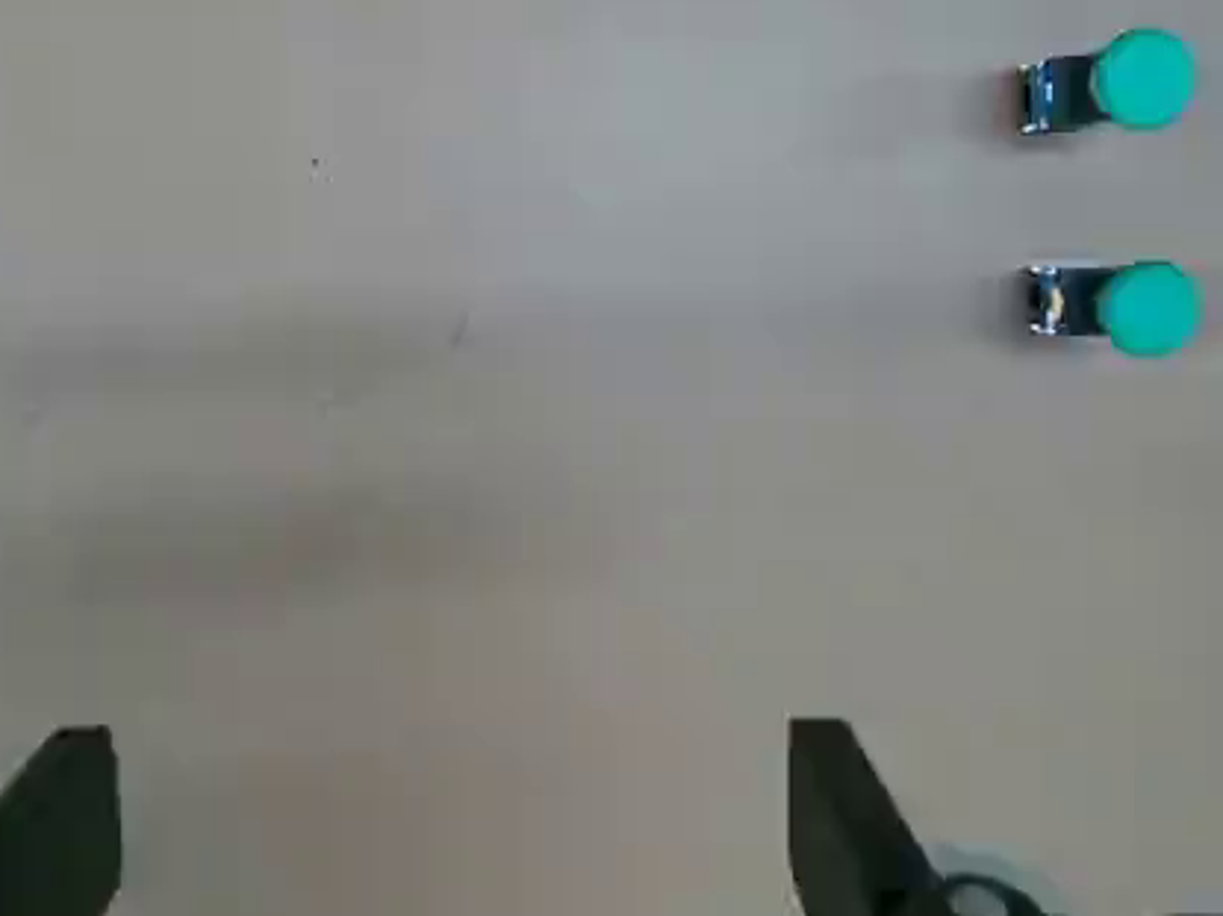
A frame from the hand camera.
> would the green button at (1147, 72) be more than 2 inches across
No.
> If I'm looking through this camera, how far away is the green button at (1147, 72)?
16.8 inches.
